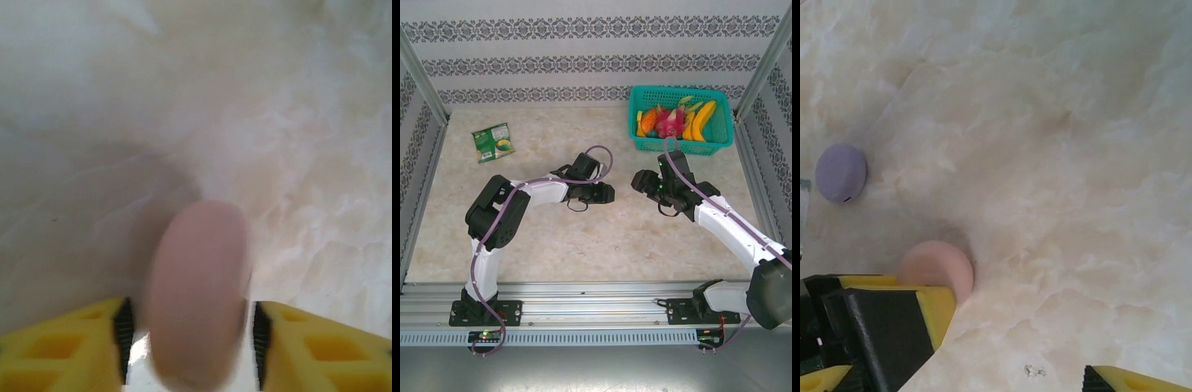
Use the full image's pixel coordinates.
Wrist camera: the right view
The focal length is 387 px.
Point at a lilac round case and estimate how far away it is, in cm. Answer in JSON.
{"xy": [841, 172], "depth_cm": 30.7}
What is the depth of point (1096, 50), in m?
0.226
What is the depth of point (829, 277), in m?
0.214
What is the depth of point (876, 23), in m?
0.325
